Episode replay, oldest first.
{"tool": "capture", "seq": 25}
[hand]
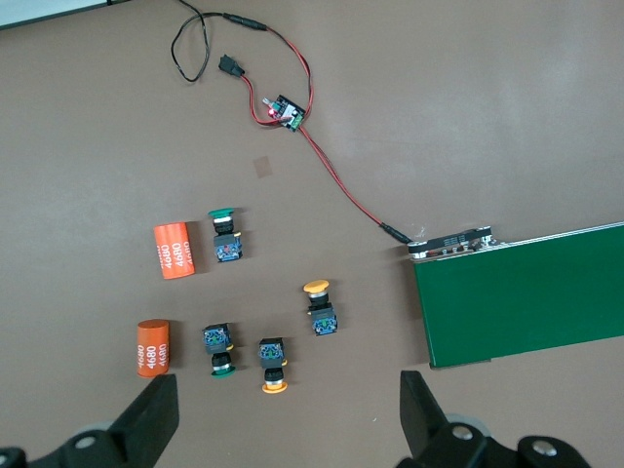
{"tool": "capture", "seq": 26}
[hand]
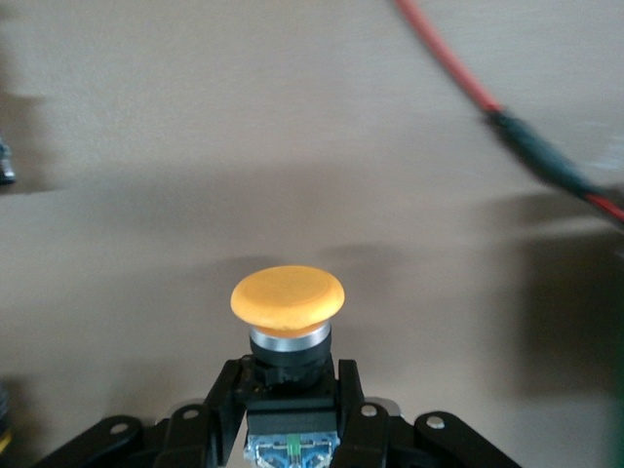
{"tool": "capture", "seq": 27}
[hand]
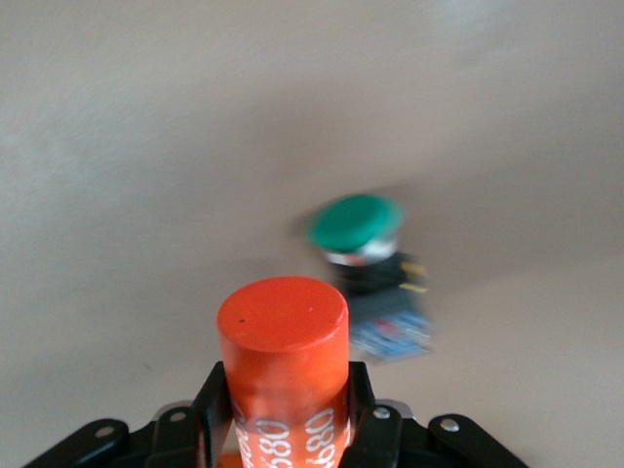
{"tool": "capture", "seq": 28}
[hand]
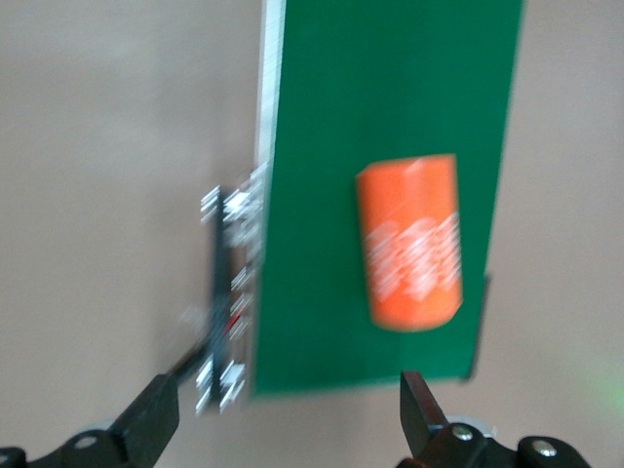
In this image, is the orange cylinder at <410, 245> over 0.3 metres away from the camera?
no

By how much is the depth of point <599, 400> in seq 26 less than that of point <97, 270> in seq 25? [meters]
0.409

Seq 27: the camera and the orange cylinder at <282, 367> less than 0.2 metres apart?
yes

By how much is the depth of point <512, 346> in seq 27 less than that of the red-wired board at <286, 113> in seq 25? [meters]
0.336

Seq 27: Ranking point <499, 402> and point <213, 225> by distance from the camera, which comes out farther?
point <499, 402>

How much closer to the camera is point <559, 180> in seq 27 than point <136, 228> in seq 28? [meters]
0.069

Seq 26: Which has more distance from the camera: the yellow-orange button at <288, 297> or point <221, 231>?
point <221, 231>

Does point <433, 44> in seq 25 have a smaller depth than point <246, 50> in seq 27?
no

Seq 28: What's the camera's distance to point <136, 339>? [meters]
0.257

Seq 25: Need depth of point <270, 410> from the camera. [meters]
0.614

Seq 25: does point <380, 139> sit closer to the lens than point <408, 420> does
no

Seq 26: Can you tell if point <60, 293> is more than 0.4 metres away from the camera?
no

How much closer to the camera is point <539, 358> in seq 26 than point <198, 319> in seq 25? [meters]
0.412

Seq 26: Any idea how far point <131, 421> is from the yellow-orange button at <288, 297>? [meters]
0.060

